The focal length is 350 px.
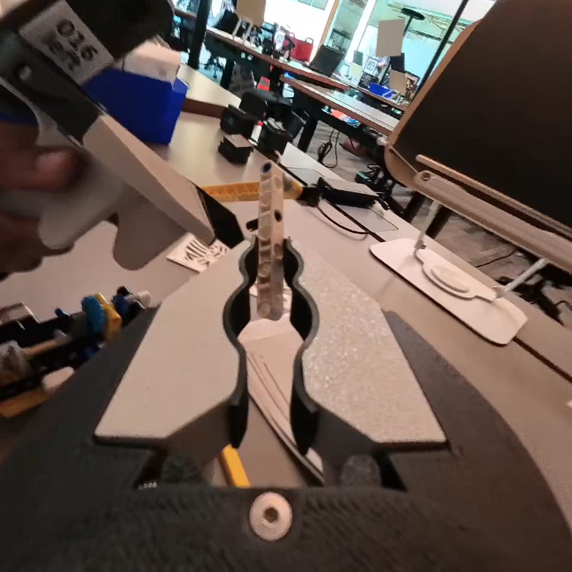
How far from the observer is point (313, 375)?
0.253 ft

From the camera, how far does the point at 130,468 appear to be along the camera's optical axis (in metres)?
0.060

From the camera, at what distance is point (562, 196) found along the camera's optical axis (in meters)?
0.398

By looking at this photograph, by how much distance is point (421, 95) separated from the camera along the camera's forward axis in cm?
46.2

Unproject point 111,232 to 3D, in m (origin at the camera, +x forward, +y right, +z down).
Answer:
(0.357, -0.181, -0.056)

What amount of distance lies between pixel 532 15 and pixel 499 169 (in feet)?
0.631

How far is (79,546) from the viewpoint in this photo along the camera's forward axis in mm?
47

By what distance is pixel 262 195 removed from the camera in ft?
0.500

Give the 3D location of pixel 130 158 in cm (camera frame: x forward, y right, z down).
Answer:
(13.2, -6.0, -5.0)

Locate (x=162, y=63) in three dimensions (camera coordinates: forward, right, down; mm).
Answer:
(503, -184, -331)

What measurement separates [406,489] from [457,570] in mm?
13

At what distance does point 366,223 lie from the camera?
664 millimetres

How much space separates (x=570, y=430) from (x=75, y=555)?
469 mm

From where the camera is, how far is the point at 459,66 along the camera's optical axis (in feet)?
1.460

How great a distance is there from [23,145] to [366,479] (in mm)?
185

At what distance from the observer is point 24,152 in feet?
0.483
